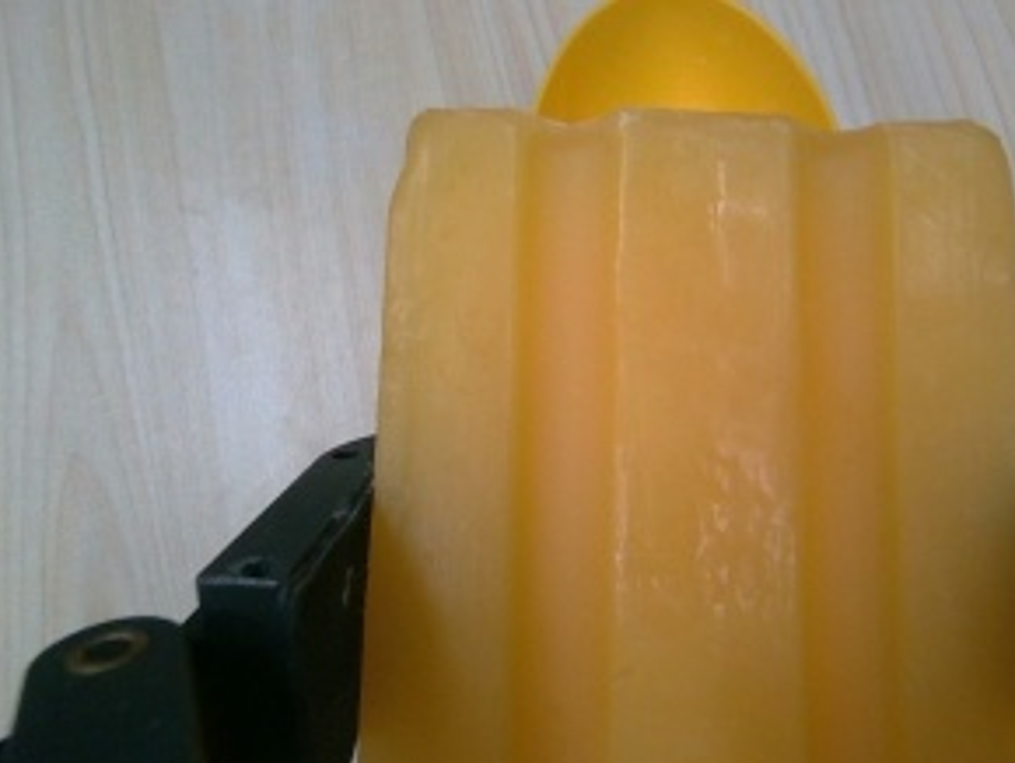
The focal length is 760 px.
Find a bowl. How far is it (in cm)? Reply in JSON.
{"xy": [680, 57], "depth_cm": 18.2}
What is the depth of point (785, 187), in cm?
7.9
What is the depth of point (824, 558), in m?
0.075
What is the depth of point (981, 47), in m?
0.246
